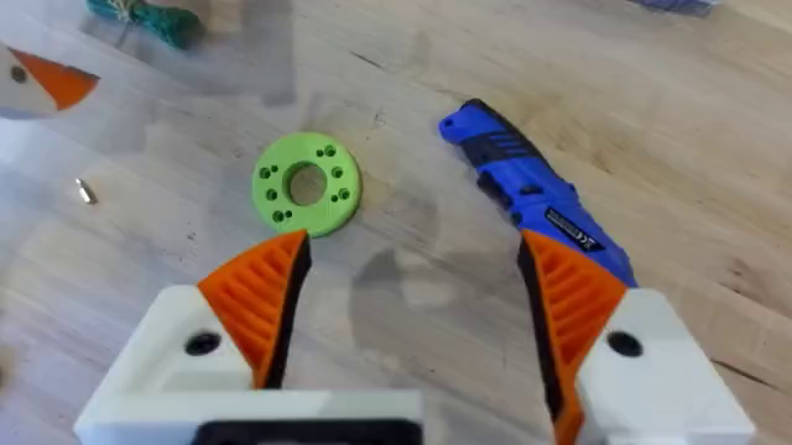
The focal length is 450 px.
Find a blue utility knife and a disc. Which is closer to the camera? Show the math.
Blue utility knife: at (532, 197), depth ≈ 32.3 cm
Disc: at (305, 186), depth ≈ 38.5 cm
Compare the depths: 32.3 < 38.5
Closer: blue utility knife
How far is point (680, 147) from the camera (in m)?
0.38
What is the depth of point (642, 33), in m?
0.39
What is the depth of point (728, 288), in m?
0.36
